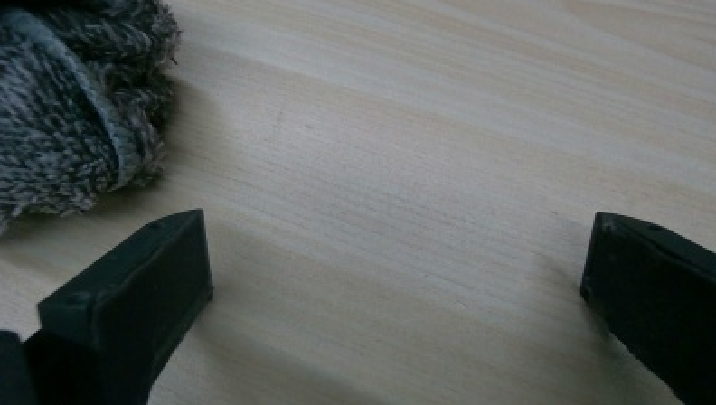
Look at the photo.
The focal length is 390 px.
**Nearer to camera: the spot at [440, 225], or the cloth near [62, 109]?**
cloth near [62, 109]

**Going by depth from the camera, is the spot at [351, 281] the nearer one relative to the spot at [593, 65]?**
Yes.

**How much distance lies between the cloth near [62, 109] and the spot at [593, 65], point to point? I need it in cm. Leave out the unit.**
15.3

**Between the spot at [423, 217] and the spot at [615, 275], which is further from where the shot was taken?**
spot at [423, 217]

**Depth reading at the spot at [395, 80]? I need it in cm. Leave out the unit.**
12.9

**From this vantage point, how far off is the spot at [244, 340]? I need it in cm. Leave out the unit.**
9.6

